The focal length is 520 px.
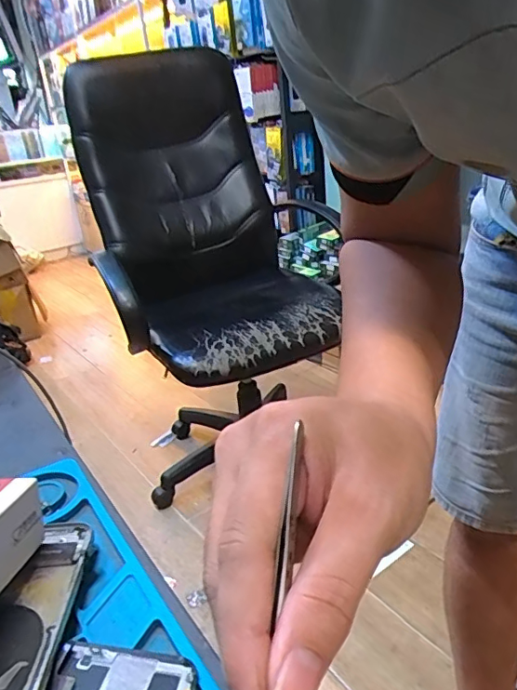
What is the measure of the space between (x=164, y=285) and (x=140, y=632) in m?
1.272

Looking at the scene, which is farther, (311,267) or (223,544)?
(311,267)

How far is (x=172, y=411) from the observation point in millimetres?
2047

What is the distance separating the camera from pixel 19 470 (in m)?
0.328

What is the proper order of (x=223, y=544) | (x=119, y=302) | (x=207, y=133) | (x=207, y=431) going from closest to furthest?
1. (x=223, y=544)
2. (x=119, y=302)
3. (x=207, y=133)
4. (x=207, y=431)

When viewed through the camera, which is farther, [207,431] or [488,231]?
[207,431]

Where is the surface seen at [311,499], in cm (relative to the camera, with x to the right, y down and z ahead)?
(2.0, 5.7, 19.3)

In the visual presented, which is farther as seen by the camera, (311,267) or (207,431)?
(311,267)

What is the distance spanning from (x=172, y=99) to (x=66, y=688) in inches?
59.69

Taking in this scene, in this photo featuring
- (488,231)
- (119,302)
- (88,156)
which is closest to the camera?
(488,231)

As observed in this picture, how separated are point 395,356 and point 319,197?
2.110 metres

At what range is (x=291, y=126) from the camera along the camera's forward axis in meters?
2.124

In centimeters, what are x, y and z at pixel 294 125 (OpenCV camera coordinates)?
(14.6, -89.8, 213.5)

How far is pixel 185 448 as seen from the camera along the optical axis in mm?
1741

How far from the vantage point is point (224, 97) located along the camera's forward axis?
1520 millimetres

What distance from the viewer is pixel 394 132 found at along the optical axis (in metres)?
0.316

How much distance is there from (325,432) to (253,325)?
1.049 m

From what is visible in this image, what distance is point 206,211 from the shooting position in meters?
1.537

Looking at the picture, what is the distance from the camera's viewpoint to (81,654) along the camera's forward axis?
0.201 meters

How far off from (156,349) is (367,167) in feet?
3.195

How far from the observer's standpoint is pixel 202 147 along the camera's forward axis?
1.510 meters

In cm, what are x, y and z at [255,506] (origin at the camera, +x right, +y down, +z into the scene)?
(-0.1, 5.5, 17.8)

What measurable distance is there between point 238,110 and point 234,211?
29.5cm
